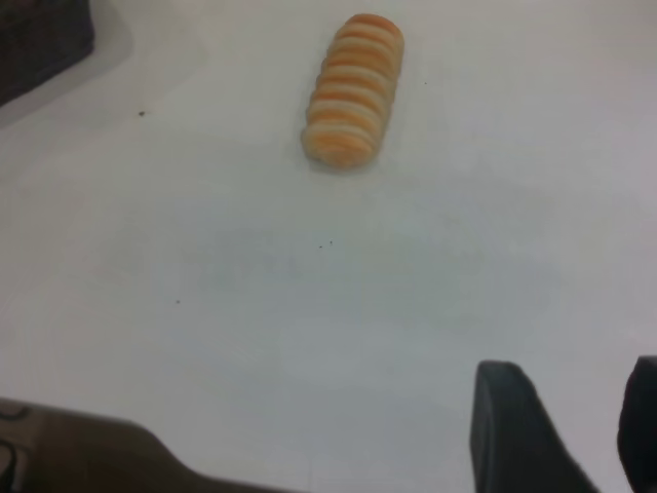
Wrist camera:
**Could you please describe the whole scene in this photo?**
A golden-brown, ridged bread roll lies on a white surface marked with a few small dark specks. A dark object is partly visible in the top left corner, and a brownish object with dark markings is at the bottom left. Two black gripper fingers reach in from the bottom right.

**Give the depth of the point at (x=36, y=42) relative to the camera. Reply in plain English.**
I'd estimate 492 mm.

**Could you estimate how far the spot at (x=353, y=379) is from the camera? Reply in plain English.**
Somewhere near 427 mm.

**Depth estimate for the bread at (x=351, y=91), please. Reply in plain English.**
Approximately 484 mm.

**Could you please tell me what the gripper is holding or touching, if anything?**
Nothing visible

**dist the spot at (x=183, y=221) to the spot at (x=618, y=315)? Reply in plain English.**
About 327 mm apart.

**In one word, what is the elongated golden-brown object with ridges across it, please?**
Bread

